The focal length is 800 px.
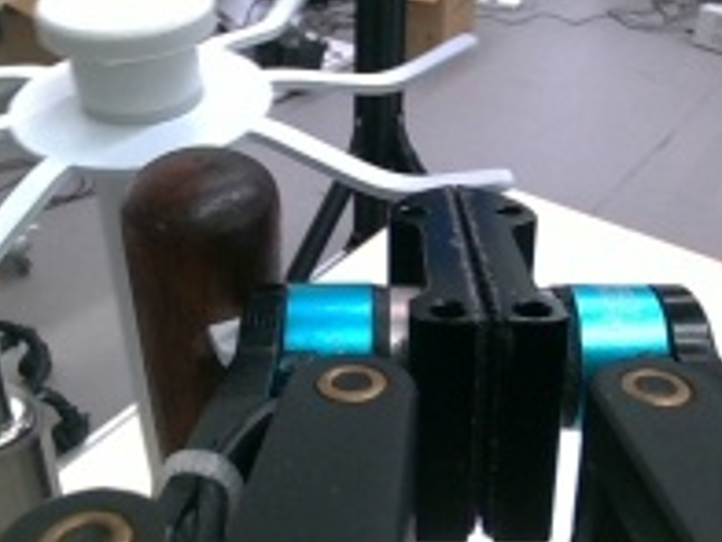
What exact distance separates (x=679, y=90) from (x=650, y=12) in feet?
2.81

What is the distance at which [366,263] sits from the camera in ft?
2.71

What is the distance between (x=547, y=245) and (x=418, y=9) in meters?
2.06

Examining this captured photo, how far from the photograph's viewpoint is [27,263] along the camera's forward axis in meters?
1.87

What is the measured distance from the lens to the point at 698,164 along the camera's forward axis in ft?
7.58

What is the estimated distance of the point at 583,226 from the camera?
875 mm

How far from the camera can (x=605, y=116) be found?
255.6 cm

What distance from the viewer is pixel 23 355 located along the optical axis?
151.2cm

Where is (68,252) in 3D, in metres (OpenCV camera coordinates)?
(-0.696, -0.046, 1.915)

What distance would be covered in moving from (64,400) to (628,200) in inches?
58.47

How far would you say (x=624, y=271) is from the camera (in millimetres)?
808

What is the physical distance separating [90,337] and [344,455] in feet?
5.62

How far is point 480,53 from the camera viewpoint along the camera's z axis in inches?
116.86

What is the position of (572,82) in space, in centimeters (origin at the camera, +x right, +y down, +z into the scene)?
(74.9, -66.5, 277.3)

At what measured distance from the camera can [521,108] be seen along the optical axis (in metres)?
2.60

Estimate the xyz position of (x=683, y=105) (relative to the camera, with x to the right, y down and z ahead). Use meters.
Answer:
(1.087, -0.560, 2.638)

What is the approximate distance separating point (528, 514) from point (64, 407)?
1485 mm
